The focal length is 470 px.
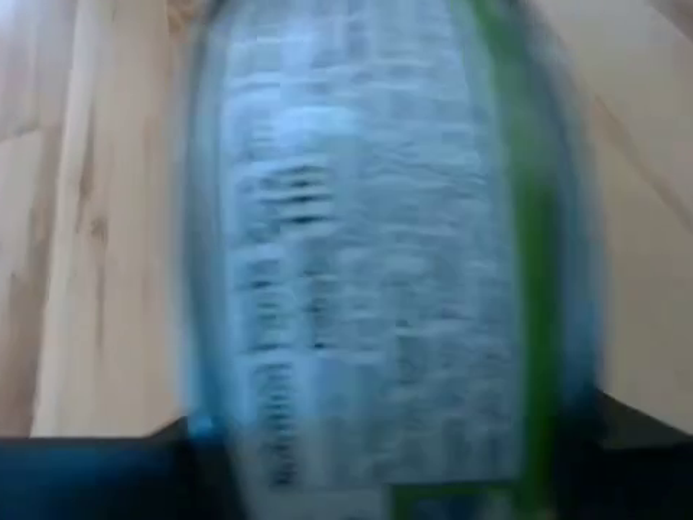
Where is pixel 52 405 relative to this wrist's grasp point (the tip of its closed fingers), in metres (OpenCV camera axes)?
(-0.088, 0.017, 0.012)

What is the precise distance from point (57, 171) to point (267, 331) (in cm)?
14.7

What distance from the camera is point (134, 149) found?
16.8cm

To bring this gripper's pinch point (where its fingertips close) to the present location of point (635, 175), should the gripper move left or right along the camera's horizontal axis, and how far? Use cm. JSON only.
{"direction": "right", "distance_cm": 7.0}

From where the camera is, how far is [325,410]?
61 mm

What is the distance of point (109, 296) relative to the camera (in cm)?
13.6

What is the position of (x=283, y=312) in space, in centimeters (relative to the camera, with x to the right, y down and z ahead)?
(-0.8, 0.7, 6.2)

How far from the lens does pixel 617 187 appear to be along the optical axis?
129mm

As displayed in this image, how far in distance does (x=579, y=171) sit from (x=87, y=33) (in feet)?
0.712

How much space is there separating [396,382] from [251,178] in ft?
0.110

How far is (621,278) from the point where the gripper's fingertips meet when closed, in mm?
60

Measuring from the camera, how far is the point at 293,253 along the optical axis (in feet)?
0.204

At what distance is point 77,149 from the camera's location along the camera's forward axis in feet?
0.567

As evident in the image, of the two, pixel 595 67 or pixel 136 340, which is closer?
pixel 136 340

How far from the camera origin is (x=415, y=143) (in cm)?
6.5

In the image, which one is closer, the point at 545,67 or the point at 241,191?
the point at 241,191

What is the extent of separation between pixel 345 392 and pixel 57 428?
0.313 ft

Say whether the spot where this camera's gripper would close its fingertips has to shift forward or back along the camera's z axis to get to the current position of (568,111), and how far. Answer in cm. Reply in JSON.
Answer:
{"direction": "forward", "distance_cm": 3.7}

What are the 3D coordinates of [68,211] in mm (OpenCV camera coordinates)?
(-93, -16, 157)

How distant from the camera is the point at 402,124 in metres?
0.066

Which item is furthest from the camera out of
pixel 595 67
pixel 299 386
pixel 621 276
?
pixel 595 67

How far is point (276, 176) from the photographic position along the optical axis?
0.209ft

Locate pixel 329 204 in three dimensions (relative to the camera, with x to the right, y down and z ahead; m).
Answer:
(-0.002, -0.007, 0.063)

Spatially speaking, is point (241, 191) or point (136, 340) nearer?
point (241, 191)

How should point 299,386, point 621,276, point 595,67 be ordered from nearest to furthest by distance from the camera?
point 299,386 < point 621,276 < point 595,67

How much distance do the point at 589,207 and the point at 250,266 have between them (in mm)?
104
